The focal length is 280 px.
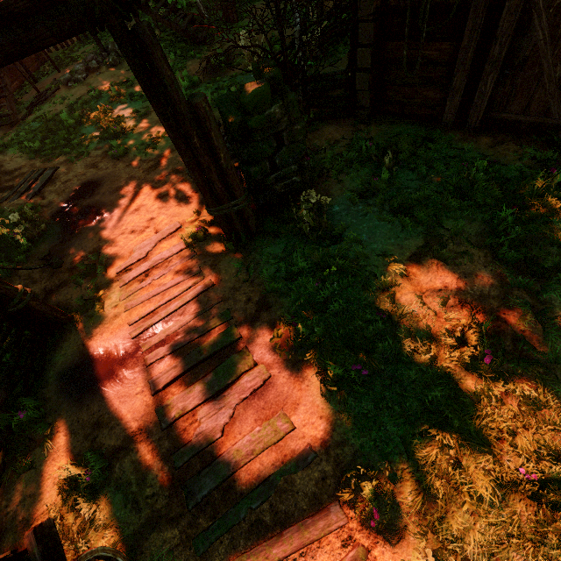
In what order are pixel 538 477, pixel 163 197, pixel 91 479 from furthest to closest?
1. pixel 163 197
2. pixel 91 479
3. pixel 538 477

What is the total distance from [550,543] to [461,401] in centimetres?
117

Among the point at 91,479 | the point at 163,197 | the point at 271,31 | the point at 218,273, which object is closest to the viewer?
the point at 91,479

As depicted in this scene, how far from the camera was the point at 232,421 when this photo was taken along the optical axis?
3.52 m

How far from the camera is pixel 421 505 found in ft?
8.87

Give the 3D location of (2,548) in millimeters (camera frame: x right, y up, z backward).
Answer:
(-3228, -3106, -3254)

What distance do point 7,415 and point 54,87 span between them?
14.0 m

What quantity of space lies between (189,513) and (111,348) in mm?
2666

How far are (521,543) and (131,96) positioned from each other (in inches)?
535

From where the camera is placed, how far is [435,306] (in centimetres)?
365

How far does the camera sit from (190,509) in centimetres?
310

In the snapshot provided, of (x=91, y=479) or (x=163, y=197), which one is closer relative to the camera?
(x=91, y=479)

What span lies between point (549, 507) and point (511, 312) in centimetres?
194

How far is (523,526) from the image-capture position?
95.4 inches

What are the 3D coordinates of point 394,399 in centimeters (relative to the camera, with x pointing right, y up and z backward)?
(128, -134, -317)

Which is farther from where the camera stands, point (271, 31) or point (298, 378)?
point (271, 31)

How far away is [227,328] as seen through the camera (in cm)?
421

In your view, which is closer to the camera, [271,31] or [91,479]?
[91,479]

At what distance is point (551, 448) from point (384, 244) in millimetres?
2858

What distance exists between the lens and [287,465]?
3.14 m

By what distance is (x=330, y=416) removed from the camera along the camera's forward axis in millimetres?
3289

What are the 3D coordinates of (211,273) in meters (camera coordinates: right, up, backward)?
(-1.20, 0.13, -4.91)

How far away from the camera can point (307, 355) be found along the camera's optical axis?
3541mm
